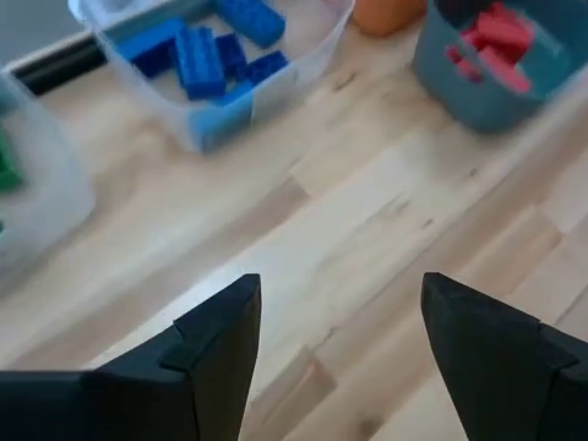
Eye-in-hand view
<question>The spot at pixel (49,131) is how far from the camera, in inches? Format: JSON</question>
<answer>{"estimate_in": 13.8}</answer>
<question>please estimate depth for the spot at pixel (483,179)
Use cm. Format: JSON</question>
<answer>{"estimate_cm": 38.6}</answer>
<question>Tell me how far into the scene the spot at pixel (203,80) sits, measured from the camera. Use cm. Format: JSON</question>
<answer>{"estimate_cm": 33.1}</answer>
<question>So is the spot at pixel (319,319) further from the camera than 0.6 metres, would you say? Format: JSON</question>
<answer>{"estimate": false}</answer>
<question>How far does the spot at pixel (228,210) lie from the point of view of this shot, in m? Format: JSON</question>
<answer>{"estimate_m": 0.345}</answer>
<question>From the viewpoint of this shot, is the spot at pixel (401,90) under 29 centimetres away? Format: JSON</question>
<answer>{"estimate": false}</answer>
